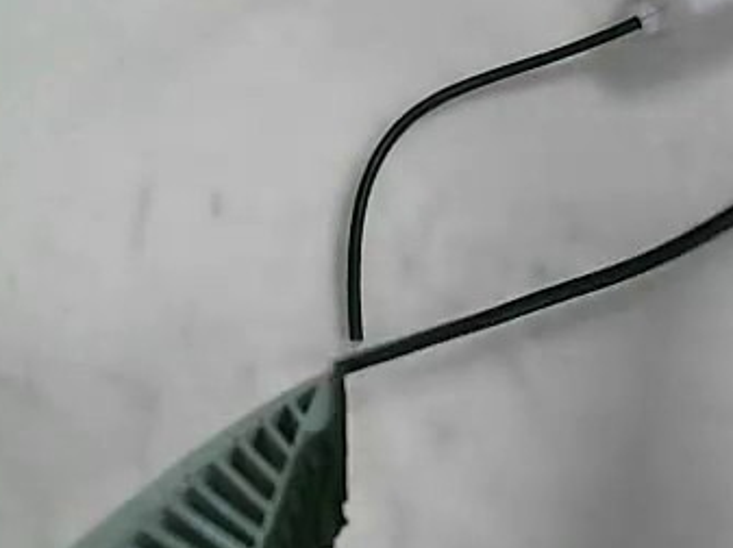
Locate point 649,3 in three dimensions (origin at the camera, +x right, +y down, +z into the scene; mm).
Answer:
(69, -66, 237)

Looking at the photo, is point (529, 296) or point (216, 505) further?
point (529, 296)

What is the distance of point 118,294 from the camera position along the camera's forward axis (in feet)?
0.74

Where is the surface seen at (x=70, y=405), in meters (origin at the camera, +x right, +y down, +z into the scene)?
(-0.065, 0.029, 0.220)

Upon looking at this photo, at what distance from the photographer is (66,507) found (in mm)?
215

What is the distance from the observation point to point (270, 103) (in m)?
0.24

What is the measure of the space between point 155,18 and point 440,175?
0.267 ft

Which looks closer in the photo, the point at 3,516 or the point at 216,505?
the point at 216,505

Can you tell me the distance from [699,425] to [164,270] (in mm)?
126

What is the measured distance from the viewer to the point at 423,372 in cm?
22.4

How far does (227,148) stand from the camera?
0.24 metres

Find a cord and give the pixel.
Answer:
(575, 288)

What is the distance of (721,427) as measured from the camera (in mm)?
223

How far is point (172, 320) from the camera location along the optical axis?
22.5 cm

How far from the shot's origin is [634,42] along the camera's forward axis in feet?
0.81

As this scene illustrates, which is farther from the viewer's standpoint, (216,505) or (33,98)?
(33,98)

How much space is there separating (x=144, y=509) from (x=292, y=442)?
2.0 cm

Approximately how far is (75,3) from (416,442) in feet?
0.45
